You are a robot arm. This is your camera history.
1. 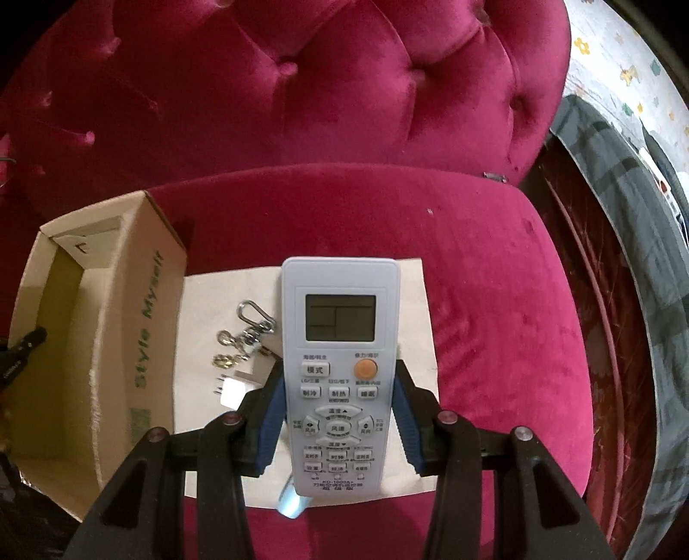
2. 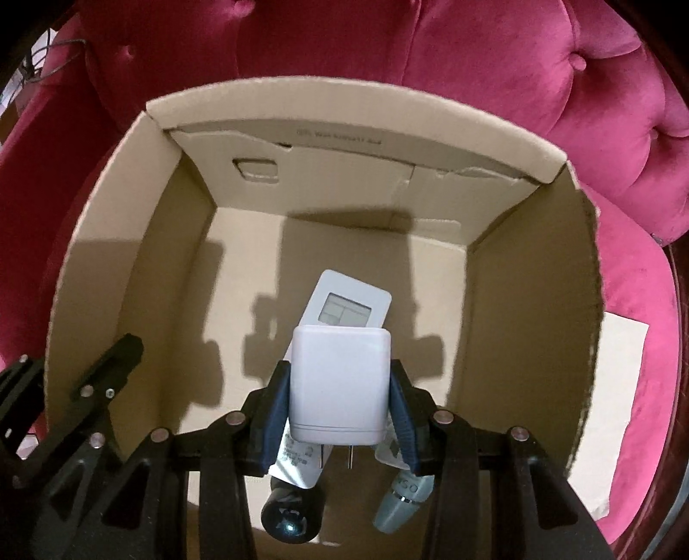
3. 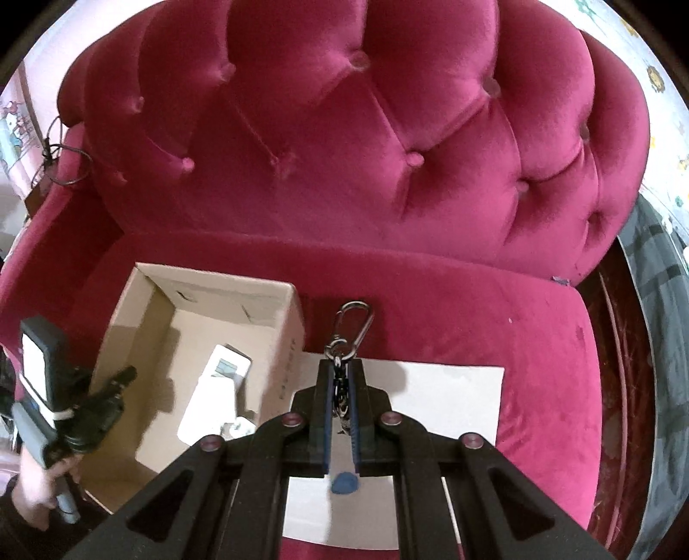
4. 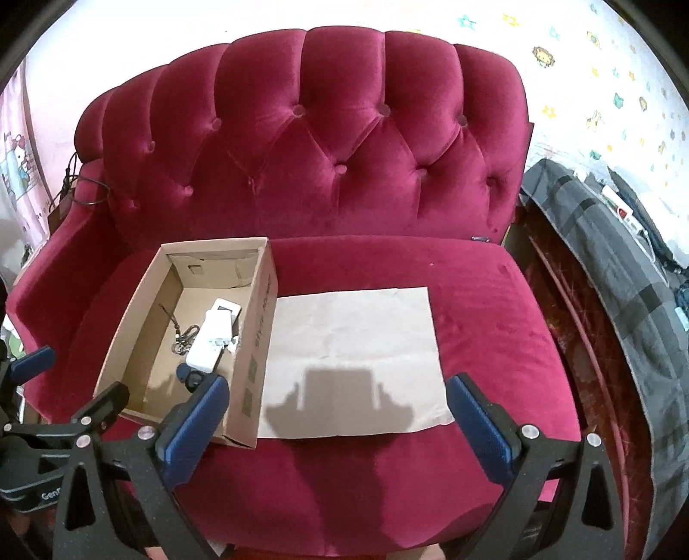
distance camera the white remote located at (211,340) 374 mm
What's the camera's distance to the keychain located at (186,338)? 407 mm
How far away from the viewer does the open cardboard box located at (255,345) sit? 333 mm
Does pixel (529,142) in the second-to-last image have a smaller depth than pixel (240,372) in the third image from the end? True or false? false
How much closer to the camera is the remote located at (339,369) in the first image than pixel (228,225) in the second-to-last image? 331 mm
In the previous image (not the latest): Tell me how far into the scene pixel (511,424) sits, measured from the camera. 275 mm
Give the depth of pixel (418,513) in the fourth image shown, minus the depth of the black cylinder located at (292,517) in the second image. 136 mm
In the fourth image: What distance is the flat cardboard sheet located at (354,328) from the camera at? 426 mm
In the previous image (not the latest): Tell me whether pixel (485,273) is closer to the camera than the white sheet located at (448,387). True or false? false
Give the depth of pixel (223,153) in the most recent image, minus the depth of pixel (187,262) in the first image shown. 193 mm
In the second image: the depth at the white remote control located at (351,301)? 160 mm
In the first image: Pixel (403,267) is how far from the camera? 278 mm
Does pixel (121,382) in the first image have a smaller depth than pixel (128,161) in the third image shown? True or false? true
